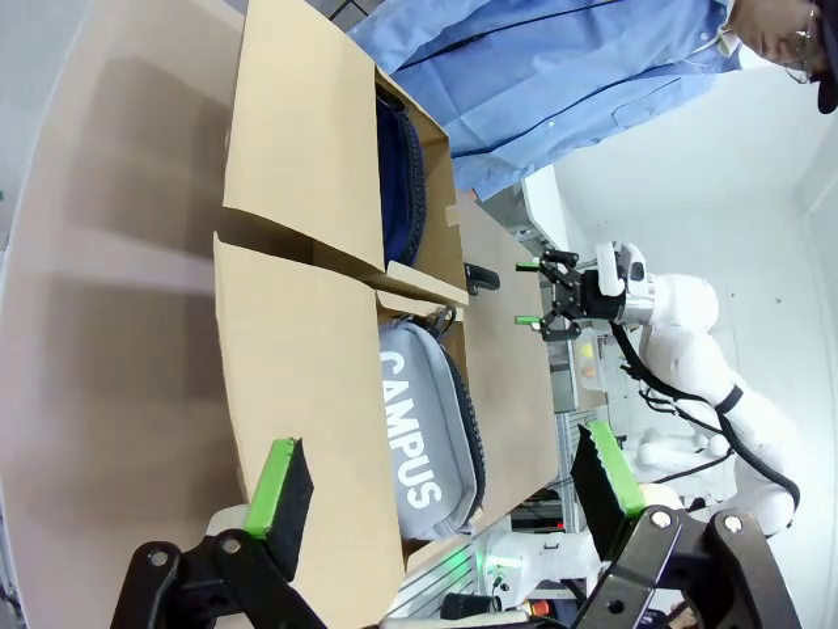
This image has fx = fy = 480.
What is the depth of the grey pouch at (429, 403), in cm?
42.1
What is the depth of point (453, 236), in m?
0.576
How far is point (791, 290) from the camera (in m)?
2.481
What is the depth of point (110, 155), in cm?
27.2
